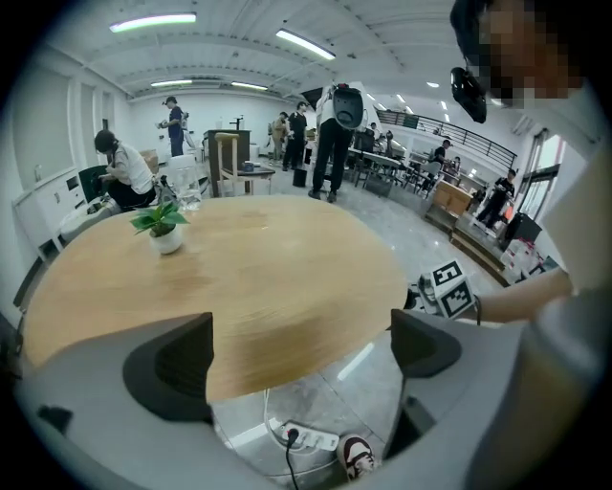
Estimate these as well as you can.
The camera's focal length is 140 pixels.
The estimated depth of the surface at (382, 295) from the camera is 22.2 centimeters.
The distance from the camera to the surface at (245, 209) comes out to 39.2 centimeters.
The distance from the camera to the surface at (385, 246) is 34.9 centimeters.
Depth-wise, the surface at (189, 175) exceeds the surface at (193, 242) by 4.7 centimeters.
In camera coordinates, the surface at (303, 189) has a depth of 223.5 centimeters.
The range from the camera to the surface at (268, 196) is 49.0 centimeters.
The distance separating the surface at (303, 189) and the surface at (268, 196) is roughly 188.4 centimeters.
